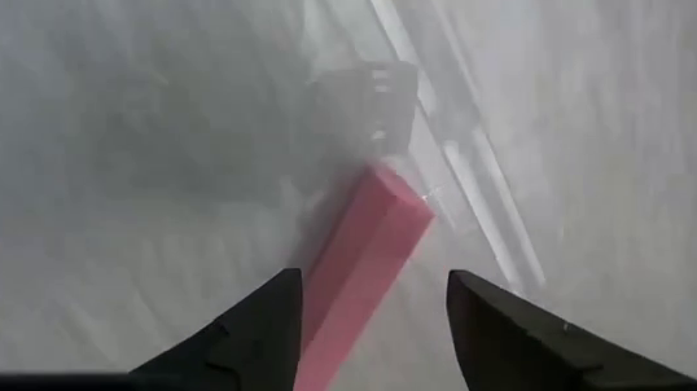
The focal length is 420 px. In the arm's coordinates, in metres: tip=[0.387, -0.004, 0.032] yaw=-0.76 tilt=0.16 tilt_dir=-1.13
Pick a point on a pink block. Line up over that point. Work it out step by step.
Pink block: at (378, 232)
Where the gripper would land: (361, 264)
Gap right in the image ≈ 0.004 m
Gap up in the image ≈ 0.010 m
Image right, in the arm's axes = (cos(yaw), sin(yaw)) = (cos(-0.76), sin(-0.76)) = (0.725, -0.689)
Image up, in the arm's axes = (-sin(yaw), cos(yaw)) = (0.689, 0.725)
Move = gap right · image right + gap up · image up = 0.004 · (0.725, -0.689) + 0.010 · (0.689, 0.725) = (0.010, 0.004) m
New position = tip + move = (0.387, -0.004) + (0.010, 0.004) = (0.397, 0.000) m
Length of the move = √(0.010² + 0.004²) = 0.011 m
Already lined up (within 0.02 m)? 0.011 < 0.02, so yes
